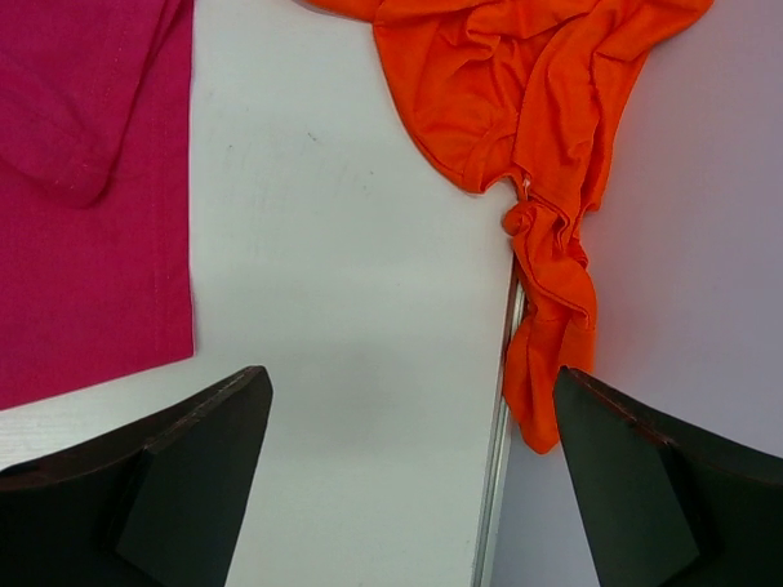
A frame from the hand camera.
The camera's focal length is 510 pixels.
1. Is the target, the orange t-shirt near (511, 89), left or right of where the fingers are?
It's right for the orange t-shirt near (511, 89).
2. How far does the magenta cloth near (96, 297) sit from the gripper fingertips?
Approximately 0.216m.
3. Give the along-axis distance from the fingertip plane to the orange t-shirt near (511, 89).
0.311m or so.
